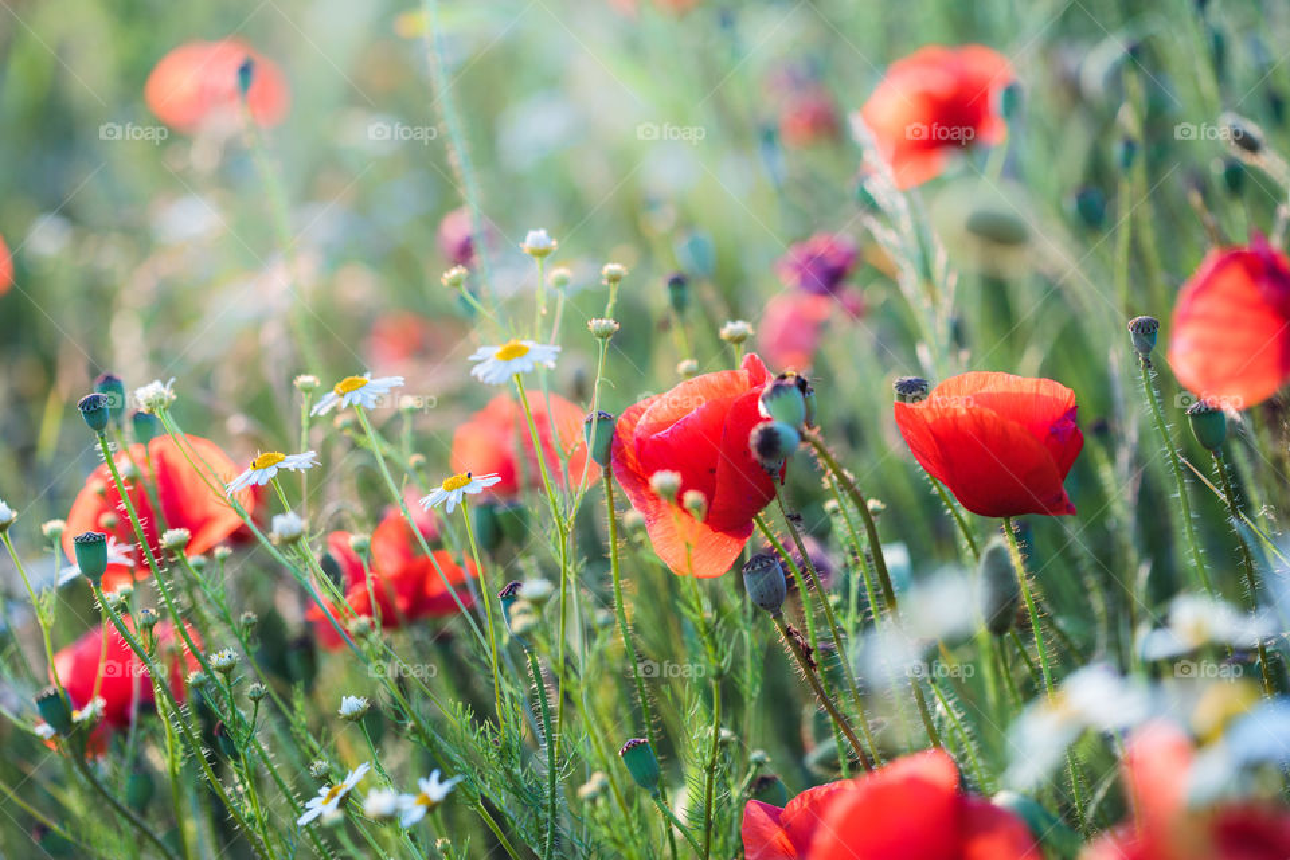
The actual length of the white daisy flower at pixel 356,393 is close to 1.1 inches.
To grasp the red poppy flower at pixel 702,464, the gripper must open about 2.1 inches.
